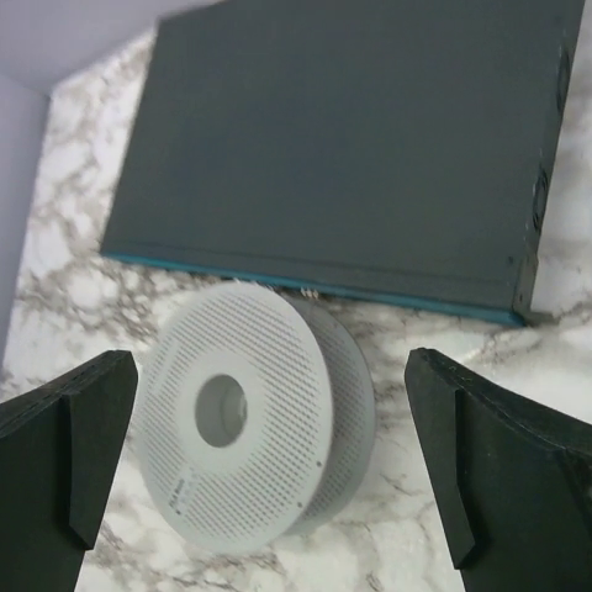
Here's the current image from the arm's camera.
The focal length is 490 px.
> Along the gripper's axis, how far is the perforated spool located at column 243, row 465 ahead of the jaws? A rough figure will do.
It's 5 cm.
> By how much, and which way, is the perforated spool located at column 243, row 465 off to the side of the gripper? A rough figure will do.
Close to 3 cm to the left.
